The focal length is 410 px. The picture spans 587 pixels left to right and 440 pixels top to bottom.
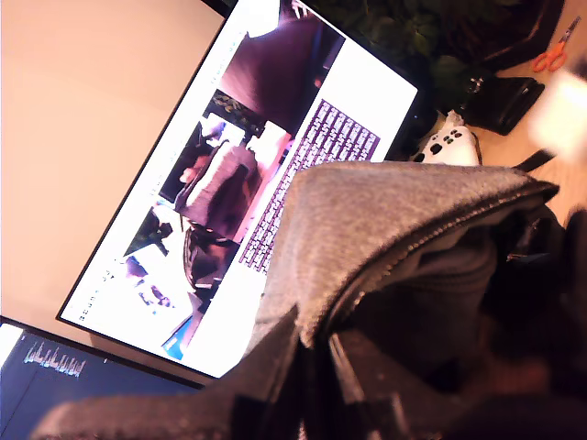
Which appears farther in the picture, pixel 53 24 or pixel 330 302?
pixel 53 24

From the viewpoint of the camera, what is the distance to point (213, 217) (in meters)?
0.563

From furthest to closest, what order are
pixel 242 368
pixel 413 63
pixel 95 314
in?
pixel 413 63
pixel 95 314
pixel 242 368

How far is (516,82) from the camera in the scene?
640mm

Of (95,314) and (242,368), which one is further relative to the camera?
(95,314)

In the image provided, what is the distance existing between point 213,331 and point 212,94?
0.319 m

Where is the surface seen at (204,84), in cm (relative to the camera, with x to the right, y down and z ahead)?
(-12.6, -18.6, 55.2)

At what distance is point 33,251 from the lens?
1.842ft

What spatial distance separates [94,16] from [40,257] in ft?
1.120

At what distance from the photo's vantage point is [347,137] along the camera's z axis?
24.67 inches

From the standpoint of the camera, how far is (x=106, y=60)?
0.589m

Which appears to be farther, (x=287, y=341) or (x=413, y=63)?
(x=413, y=63)

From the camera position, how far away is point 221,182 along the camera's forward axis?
0.566 m

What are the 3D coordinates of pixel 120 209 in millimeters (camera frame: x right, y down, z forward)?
(-226, -20, 525)

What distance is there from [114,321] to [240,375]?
49.8 cm

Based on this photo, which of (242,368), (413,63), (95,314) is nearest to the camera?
(242,368)

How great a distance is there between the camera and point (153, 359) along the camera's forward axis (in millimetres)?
541

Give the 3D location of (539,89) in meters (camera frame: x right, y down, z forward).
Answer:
(0.355, -0.201, 0.616)

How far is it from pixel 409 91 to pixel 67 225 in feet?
1.787

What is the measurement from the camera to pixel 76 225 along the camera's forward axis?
57.9 centimetres

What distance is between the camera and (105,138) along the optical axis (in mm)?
592

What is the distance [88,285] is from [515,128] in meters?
0.633

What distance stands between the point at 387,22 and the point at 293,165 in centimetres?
27.6
